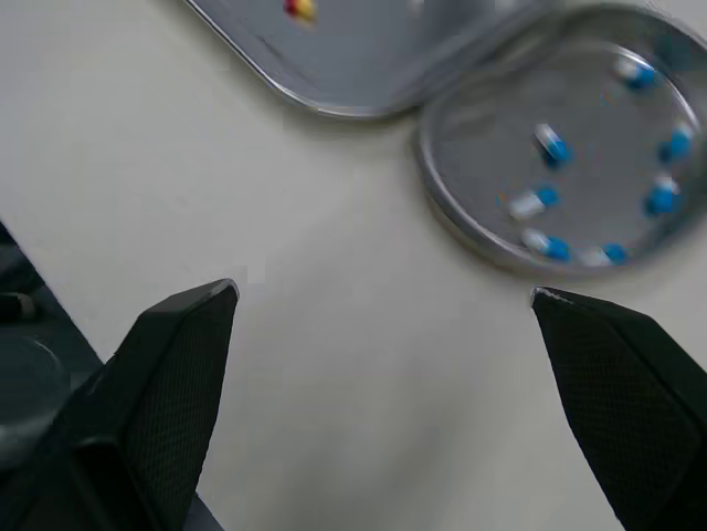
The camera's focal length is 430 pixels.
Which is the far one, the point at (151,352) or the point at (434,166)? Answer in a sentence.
When the point at (151,352) and the point at (434,166) are compared by camera distance, the farther is the point at (434,166).

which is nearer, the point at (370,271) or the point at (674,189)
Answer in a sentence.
Of the point at (370,271) and the point at (674,189), nearest the camera position is the point at (370,271).

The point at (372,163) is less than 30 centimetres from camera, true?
Yes

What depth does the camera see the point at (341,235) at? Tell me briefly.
The depth of the point at (341,235) is 18.6 centimetres.

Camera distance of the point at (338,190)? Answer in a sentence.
Measured from the camera, the point at (338,190) is 19.4 centimetres away.

